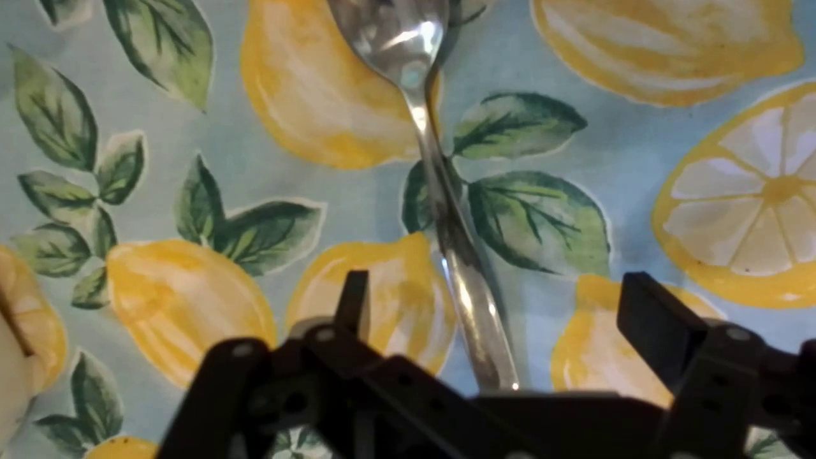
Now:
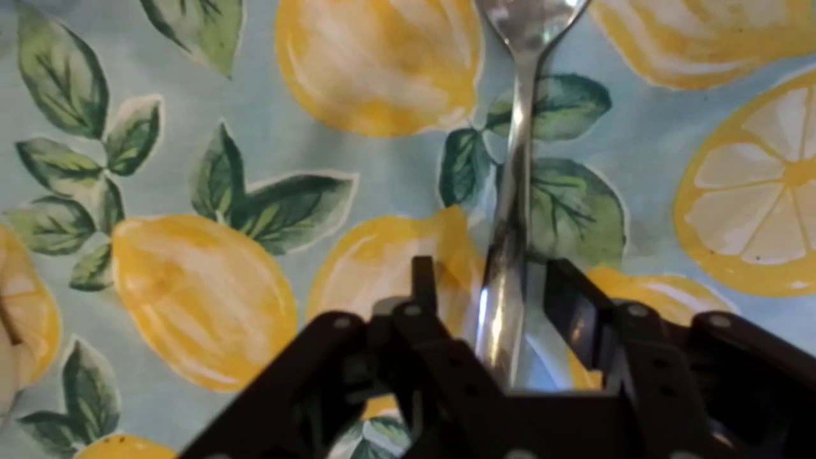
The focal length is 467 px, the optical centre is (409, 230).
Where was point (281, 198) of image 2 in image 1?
[258, 223]
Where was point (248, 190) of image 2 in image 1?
[228, 215]
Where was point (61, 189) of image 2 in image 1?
[60, 217]
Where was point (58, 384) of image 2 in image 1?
[67, 390]
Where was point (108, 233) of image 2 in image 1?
[103, 257]
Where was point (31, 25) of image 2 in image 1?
[26, 69]
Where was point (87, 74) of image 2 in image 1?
[77, 112]
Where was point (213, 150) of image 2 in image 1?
[191, 179]
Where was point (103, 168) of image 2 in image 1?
[96, 198]
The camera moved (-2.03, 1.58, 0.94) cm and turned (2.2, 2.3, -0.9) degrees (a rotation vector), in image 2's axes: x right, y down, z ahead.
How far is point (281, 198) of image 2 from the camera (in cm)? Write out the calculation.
Match in image 1: (258, 223)
Lens distortion: small
With the camera's turn undone = (258, 223) rotated by (-2.2, -2.3, 0.9) degrees = (237, 238)
Disparity in x = 237 - 281 = -44 px
Pixels from centre = 237 - 409 = -172 px
Depth = (focal length × move right - pixels from centre × move ahead) / disparity = (467 × (-2.03) - (-172) × 0.94) / (-44) = (-948.01 - (-161.68)) / (-44) = -786.33 / (-44) = 17.9 cm
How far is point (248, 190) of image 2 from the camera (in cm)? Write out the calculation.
Match in image 1: (228, 215)
Lens distortion: small
With the camera's turn undone = (228, 215) rotated by (-2.2, -2.3, 0.9) degrees = (206, 230)
Disparity in x = 206 - 248 = -42 px
Pixels from centre = 206 - 409 = -203 px
Depth = (focal length × move right - pixels from centre × move ahead) / disparity = (467 × (-2.03) - (-203) × 0.94) / (-42) = (-948.01 - (-190.82)) / (-42) = -757.19 / (-42) = 18.0 cm
